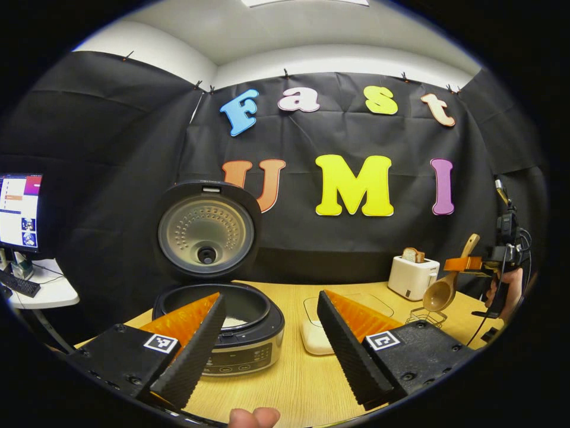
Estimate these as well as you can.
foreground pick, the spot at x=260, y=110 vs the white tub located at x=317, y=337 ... the white tub located at x=317, y=337
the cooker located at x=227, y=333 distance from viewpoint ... 192 millimeters
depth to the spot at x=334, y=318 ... 101 millimeters
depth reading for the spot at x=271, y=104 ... 828 millimeters
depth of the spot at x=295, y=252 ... 747 millimeters
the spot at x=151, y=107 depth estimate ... 635 millimeters
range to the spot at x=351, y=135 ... 724 millimeters
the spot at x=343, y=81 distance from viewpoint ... 735 millimeters
